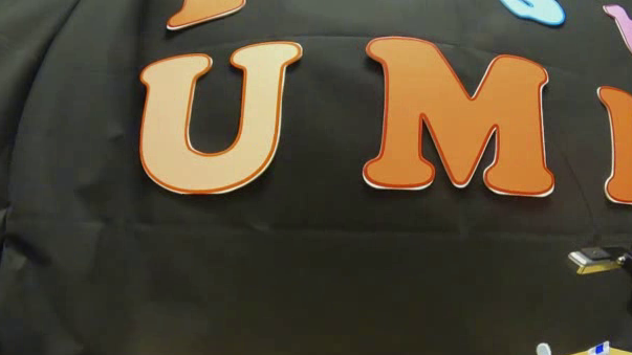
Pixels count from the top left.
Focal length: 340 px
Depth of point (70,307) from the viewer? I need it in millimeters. Around 479 millimeters.
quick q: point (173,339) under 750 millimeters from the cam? Yes.
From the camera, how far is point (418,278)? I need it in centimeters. 52.6 centimeters.
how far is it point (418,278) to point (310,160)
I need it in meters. My estimate is 0.291 meters.
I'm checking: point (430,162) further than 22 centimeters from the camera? Yes.
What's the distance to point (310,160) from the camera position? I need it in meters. About 0.557 meters.
